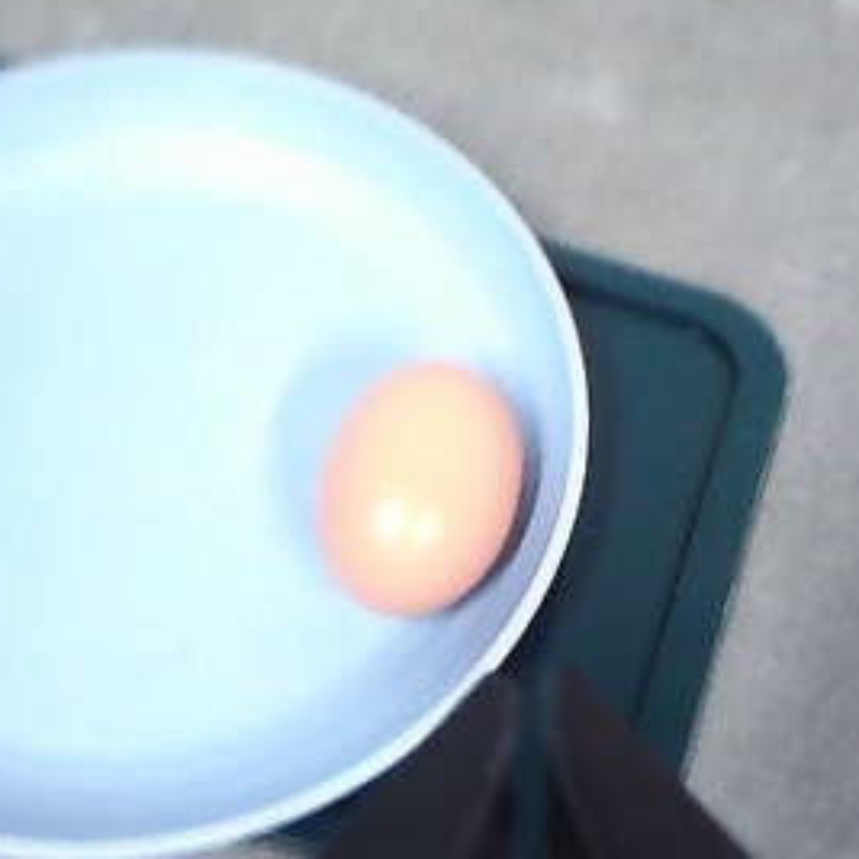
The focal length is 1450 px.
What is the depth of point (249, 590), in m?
0.326
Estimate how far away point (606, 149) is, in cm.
40.9
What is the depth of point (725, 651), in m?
0.336
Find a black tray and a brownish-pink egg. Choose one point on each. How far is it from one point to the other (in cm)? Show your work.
Black tray: at (683, 368), depth ≈ 37.0 cm
Brownish-pink egg: at (419, 490), depth ≈ 30.1 cm
Offset across the image ≈ 6.7 cm
Depth offset = 37.0 − 30.1 = 6.9 cm
Total distance = √(offset across the image² + depth offset²) = √(6.7² + 6.9²) = 9.6 cm
